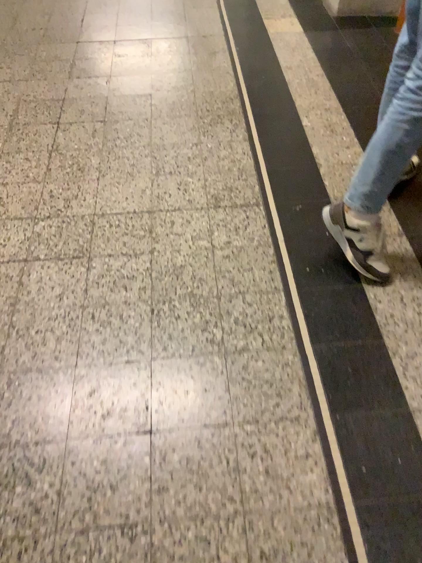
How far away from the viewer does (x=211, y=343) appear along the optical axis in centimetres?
130

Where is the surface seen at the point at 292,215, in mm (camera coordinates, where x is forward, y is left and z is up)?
(1638, -289, 211)

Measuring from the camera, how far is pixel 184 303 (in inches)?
54.8

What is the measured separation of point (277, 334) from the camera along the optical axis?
132 cm

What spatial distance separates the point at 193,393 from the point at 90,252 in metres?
0.61

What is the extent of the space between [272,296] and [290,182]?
0.56m

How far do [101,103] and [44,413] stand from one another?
1.51 meters

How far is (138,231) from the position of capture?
62.9 inches

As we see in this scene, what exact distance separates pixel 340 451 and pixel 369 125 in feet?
4.72

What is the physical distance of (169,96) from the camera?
219 centimetres

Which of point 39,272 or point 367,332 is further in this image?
point 39,272

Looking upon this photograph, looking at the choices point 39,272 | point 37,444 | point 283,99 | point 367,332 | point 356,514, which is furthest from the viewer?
point 283,99

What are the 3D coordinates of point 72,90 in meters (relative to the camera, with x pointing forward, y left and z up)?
(2.24, 0.66, 0.89)

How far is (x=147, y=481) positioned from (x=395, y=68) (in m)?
1.32

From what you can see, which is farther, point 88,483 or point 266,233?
point 266,233

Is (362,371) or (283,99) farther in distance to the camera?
(283,99)

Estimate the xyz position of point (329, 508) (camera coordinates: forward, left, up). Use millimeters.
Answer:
(1021, -262, -508)

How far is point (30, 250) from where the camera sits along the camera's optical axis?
1.54 metres

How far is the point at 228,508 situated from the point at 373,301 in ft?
2.37

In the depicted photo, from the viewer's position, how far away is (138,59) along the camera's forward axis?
245cm

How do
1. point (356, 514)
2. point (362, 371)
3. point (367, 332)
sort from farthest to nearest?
point (367, 332) → point (362, 371) → point (356, 514)

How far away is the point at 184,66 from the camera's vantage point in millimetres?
2400

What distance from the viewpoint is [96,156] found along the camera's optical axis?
6.18ft
